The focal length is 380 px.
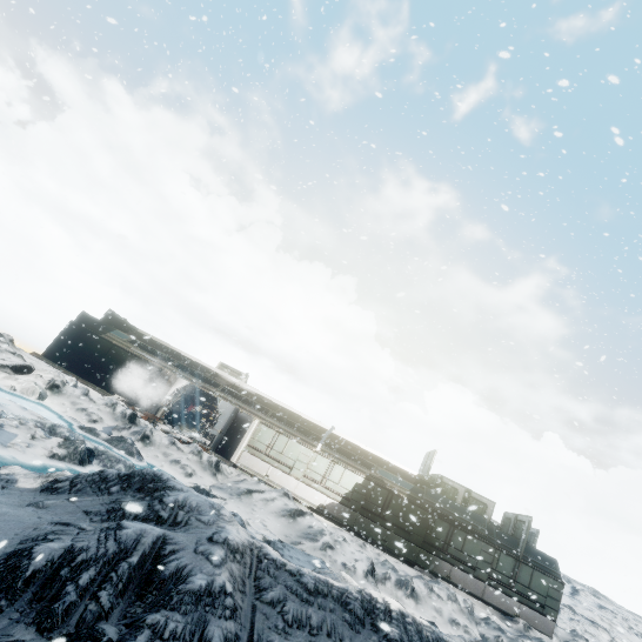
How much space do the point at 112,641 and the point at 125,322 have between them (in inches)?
1096

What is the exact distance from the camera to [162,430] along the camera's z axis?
2054 cm

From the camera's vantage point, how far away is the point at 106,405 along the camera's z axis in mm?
18852

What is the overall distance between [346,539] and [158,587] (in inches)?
585

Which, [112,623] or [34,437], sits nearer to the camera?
[112,623]

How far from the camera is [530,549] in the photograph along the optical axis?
19516 mm

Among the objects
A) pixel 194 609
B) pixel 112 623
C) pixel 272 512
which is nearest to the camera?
pixel 112 623

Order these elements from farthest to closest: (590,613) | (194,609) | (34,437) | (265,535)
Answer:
(590,613)
(265,535)
(34,437)
(194,609)

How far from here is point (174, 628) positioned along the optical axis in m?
4.29

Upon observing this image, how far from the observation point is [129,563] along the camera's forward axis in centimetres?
479

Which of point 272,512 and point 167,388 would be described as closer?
point 272,512

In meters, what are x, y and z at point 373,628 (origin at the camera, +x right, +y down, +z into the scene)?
(0.83, 4.83, 5.68)

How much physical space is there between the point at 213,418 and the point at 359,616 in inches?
997

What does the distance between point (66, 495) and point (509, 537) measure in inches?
856

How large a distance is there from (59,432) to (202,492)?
585 centimetres

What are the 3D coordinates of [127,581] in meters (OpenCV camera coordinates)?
(-2.35, 3.22, 4.65)

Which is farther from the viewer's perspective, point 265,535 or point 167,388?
point 167,388

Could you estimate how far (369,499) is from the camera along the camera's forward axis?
792 inches

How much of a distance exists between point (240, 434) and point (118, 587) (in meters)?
18.0

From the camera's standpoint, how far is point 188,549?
215 inches

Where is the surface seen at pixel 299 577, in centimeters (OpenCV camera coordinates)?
(-34, 423, 604)

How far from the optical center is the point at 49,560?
457cm

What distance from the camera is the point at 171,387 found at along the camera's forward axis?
22931mm
